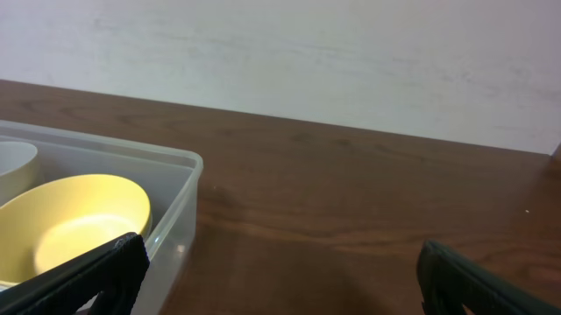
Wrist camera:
the bowl near (20, 169) lateral offset from the fingertips = 21.8 cm left
fingertip distance (the container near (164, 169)) = 21.4 cm
